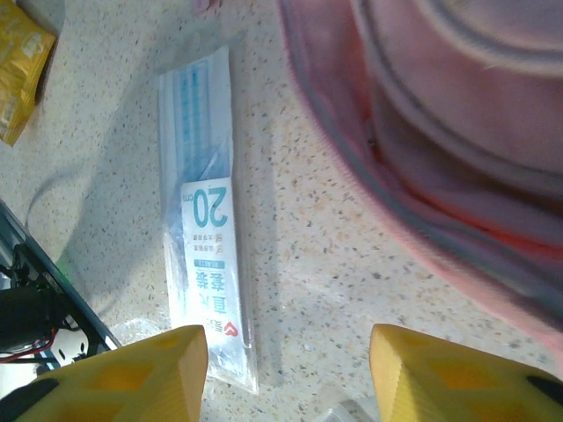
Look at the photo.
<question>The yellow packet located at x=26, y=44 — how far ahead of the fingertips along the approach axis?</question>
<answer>319 mm</answer>
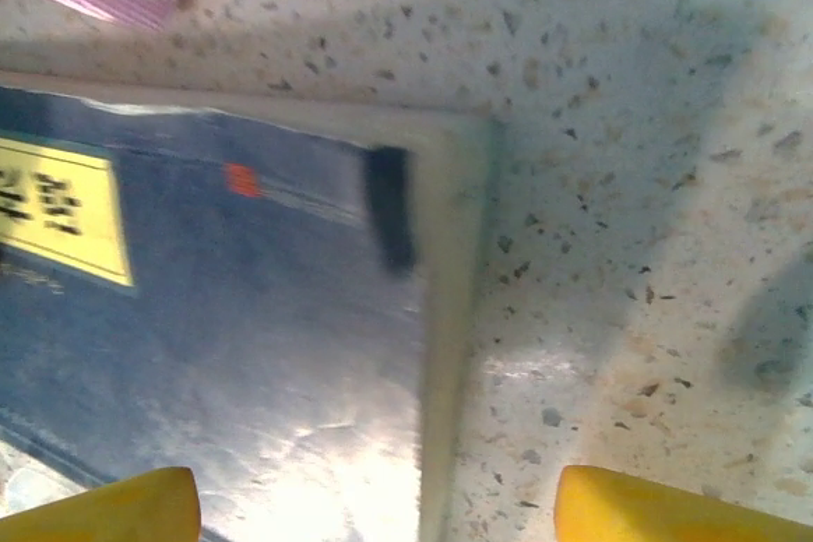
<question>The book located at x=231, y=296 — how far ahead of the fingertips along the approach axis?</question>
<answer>37 mm</answer>
